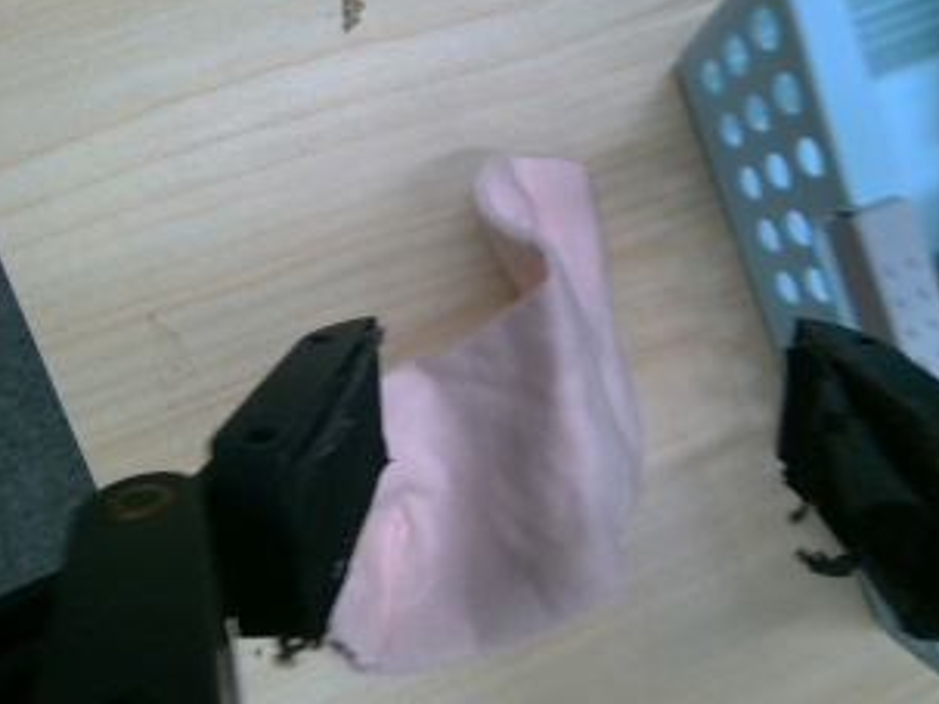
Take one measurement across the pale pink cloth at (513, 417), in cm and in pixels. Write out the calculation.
True size ≈ 14.6 cm
Opposite edges: (463, 657), (568, 163)
Size in the image = sqrt((568 - 463)^2 + (657 - 163)^2) = 505 px
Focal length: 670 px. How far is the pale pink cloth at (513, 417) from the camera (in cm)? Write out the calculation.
Depth = focal length * true size / size in the image = 670 * 14.6 / 505 = 19.4 cm
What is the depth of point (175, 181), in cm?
18.2
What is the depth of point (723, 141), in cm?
18.5
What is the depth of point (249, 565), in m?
0.071
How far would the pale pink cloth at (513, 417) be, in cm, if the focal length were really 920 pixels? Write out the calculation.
Depth = focal length * true size / size in the image = 920 * 14.6 / 505 = 26.6 cm
